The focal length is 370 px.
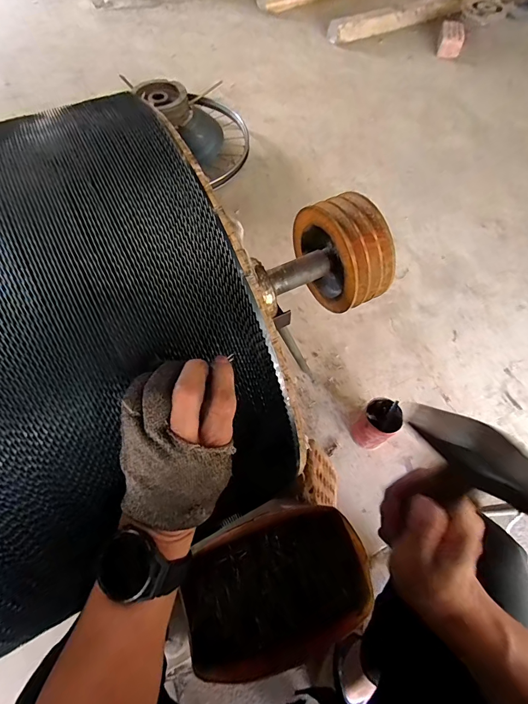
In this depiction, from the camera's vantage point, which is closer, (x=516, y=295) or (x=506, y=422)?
(x=506, y=422)

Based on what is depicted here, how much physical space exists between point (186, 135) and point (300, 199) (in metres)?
0.457

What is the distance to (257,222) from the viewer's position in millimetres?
1285

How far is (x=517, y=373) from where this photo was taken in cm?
101.9

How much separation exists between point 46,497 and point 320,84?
2.050m

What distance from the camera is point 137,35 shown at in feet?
5.955

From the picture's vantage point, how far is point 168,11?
1929 millimetres

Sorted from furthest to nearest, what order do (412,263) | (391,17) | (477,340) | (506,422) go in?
(391,17) → (412,263) → (477,340) → (506,422)

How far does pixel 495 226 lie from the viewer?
130.8cm

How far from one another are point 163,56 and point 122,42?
252 mm

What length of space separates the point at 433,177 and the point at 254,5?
4.952 ft

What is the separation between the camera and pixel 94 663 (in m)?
0.251

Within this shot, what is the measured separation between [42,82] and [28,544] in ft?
6.734

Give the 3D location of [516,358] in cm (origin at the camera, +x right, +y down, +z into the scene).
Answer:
(71.3, 1.9, 104.5)

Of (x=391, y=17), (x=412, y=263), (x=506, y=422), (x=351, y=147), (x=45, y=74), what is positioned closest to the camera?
(x=506, y=422)

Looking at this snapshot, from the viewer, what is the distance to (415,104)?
163.0 centimetres

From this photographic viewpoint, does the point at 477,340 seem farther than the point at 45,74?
No

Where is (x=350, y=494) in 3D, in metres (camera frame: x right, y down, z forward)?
(0.201, 0.332, 0.863)

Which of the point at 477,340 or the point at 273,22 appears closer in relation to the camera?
the point at 477,340

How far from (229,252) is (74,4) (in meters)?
2.678

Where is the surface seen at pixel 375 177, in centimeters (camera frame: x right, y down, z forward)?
(42.6, -66.3, 141.0)

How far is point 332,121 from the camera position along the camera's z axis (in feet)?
5.214

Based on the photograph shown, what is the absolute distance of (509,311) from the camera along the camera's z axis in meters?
1.136
